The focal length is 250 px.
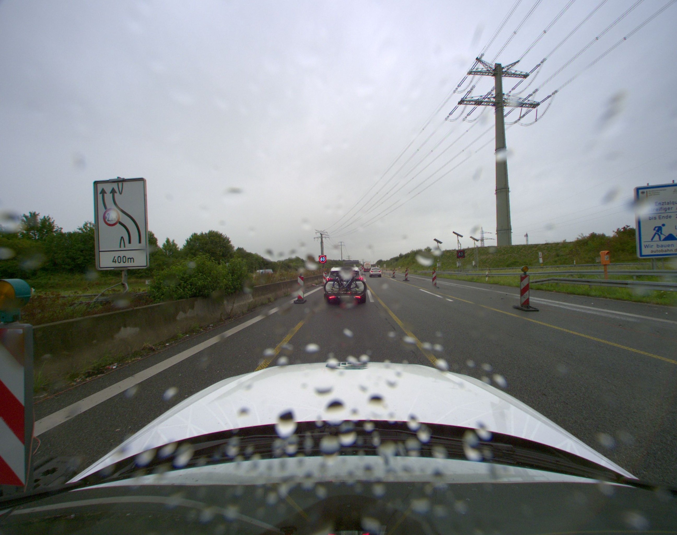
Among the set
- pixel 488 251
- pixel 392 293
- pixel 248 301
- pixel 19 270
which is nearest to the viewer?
pixel 248 301

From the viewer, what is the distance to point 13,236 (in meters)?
41.1

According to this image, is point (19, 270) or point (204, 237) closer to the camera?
point (19, 270)

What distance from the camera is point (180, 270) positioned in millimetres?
7203

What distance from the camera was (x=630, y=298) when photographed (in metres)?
10.4

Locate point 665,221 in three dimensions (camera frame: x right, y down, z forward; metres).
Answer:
(18.67, -2.53, 14.66)

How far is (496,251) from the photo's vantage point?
200 feet

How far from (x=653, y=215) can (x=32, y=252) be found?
237 feet

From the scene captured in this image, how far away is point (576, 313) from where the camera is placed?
25.6 feet

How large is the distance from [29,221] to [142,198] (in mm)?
64384

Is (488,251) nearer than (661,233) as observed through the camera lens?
No

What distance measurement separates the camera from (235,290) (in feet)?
27.6

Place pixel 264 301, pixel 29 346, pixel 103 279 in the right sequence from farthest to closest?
pixel 103 279 → pixel 264 301 → pixel 29 346

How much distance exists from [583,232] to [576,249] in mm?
5734

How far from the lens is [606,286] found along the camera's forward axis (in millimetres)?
11986

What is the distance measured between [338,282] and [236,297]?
367 cm

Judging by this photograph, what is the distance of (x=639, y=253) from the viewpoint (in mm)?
14972

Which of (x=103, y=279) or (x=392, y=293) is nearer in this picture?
(x=392, y=293)

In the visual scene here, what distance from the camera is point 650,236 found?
14833mm

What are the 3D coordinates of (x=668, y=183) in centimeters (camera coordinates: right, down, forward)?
(1876, -467, 1460)

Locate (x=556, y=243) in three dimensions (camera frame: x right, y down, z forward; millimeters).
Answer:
(44221, -4574, 52603)

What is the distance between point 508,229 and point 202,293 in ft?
275

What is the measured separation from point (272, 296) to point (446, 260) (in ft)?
234
